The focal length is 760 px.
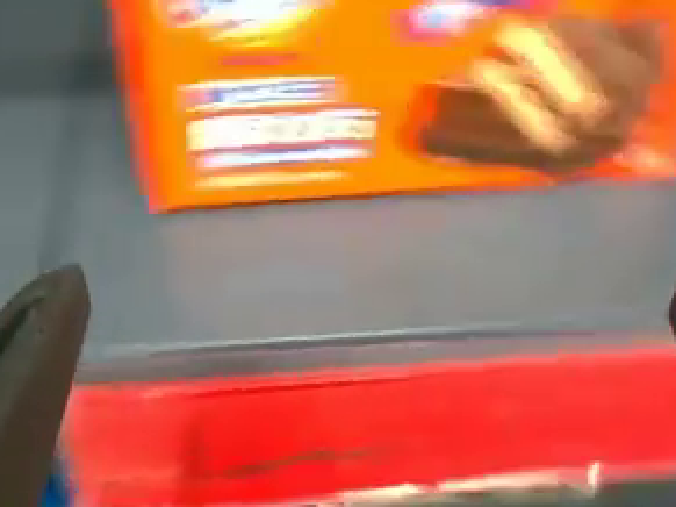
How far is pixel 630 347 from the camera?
0.700 feet

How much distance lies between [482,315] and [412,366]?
0.027 meters

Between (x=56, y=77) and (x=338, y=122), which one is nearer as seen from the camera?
(x=338, y=122)

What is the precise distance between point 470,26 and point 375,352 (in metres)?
0.097

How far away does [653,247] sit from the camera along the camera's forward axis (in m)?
0.241

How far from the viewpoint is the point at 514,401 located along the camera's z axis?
0.700 feet

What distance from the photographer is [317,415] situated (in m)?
0.207

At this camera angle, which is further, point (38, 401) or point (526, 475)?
point (526, 475)

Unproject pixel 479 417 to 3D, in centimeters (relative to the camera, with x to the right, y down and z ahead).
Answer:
(4.1, 4.7, 21.4)

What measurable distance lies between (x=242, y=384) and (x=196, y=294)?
34mm

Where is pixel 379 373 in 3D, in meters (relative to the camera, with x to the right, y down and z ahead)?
(0.011, 0.033, 0.206)

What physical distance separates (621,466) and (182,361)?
137mm

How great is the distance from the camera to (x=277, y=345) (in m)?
0.207

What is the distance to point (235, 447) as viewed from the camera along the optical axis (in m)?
0.209

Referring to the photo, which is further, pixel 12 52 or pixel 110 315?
pixel 12 52

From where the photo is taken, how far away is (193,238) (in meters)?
0.239

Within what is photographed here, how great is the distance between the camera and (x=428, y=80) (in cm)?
23.2

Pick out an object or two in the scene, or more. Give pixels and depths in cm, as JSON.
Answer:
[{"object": "orange box", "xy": [403, 38], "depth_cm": 22.2}]
